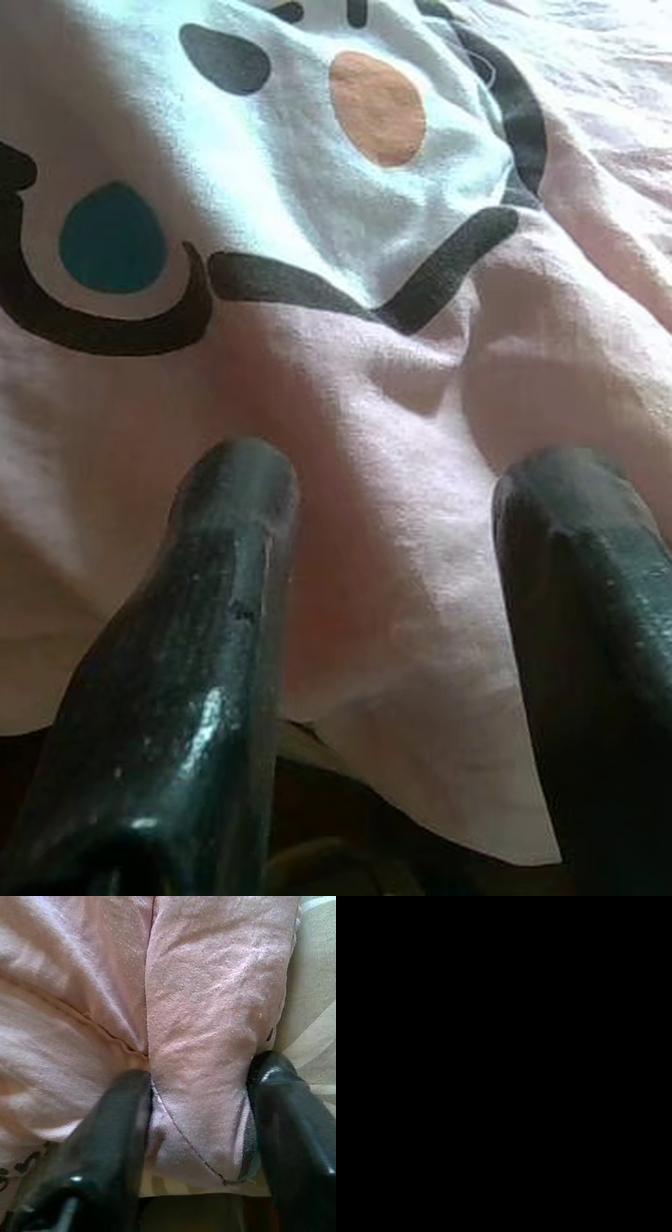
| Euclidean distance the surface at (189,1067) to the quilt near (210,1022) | 1.5 cm. |
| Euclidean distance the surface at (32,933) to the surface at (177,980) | 4.4 cm. |
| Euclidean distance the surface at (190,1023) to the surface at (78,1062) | 4.0 cm. |
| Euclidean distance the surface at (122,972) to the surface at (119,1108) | 4.4 cm. |
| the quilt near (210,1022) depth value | 8.5 cm. |
